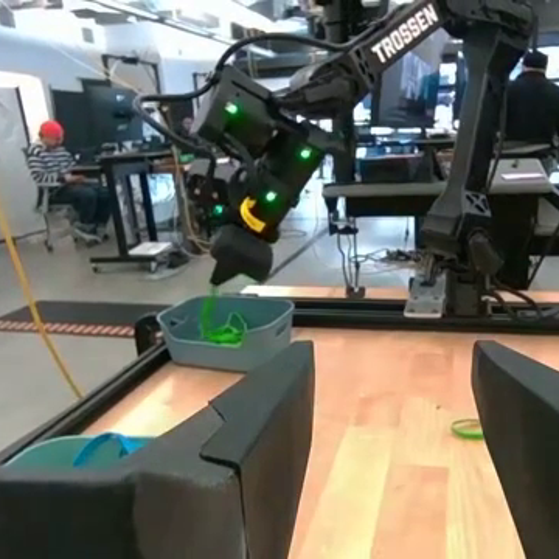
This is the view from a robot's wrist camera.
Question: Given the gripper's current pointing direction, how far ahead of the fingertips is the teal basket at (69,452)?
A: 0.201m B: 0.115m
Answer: A

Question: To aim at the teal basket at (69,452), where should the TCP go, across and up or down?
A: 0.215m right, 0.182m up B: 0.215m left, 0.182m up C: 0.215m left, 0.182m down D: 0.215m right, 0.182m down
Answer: C

